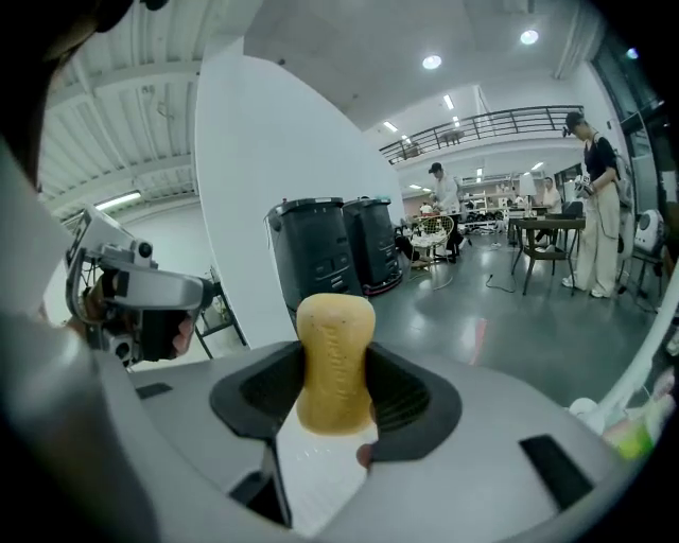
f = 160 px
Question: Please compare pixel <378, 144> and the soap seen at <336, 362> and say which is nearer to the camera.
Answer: soap seen at <336, 362>

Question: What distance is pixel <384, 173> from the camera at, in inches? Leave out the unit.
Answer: 120.0

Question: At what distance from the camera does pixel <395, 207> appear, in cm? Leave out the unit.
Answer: 331.1

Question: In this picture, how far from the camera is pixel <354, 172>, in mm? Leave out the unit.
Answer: 2327

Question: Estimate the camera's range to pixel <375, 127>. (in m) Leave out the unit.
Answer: 4.875

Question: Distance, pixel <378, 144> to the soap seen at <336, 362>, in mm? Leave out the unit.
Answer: 7312

